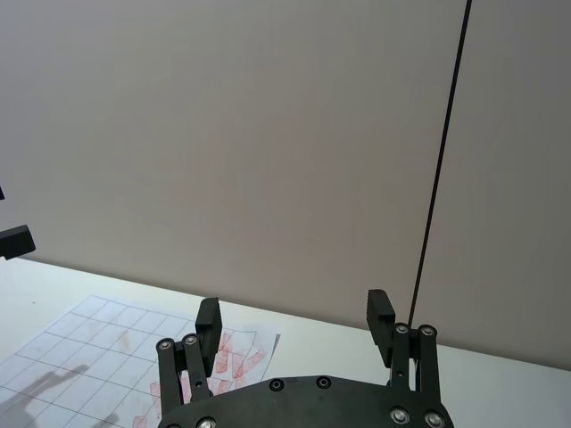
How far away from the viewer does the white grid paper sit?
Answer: 40.6 centimetres.
